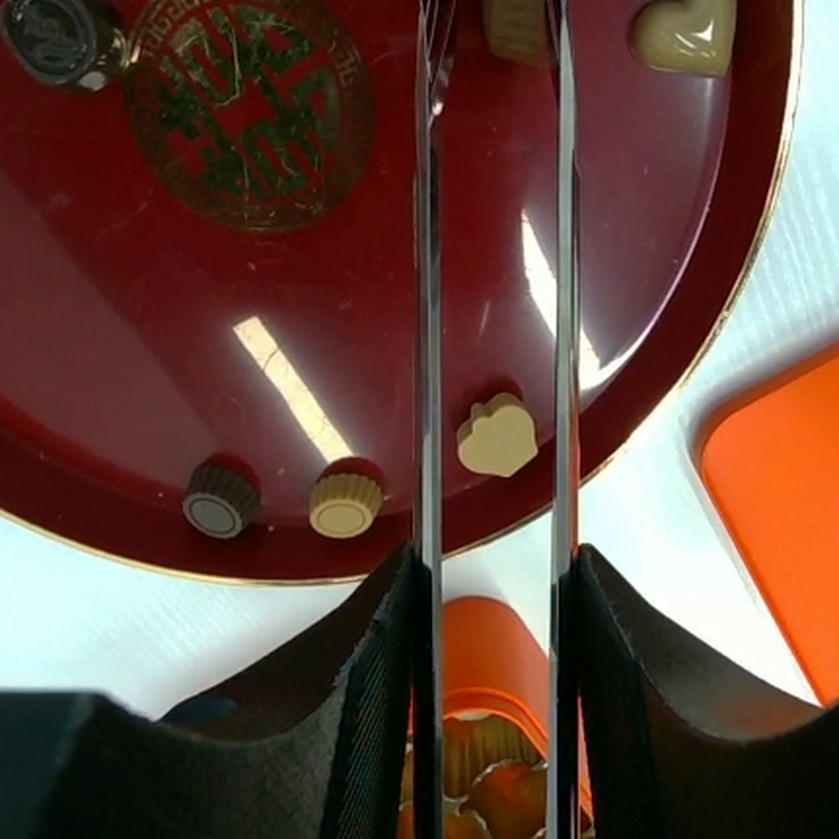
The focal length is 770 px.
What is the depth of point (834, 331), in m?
0.263
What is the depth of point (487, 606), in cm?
30.1
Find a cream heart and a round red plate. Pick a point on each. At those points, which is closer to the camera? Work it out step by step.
Cream heart: pixel (686, 34), depth ≈ 20.6 cm
Round red plate: pixel (152, 275), depth ≈ 23.8 cm
Depths: 20.6 < 23.8
Answer: cream heart
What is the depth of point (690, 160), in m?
0.231
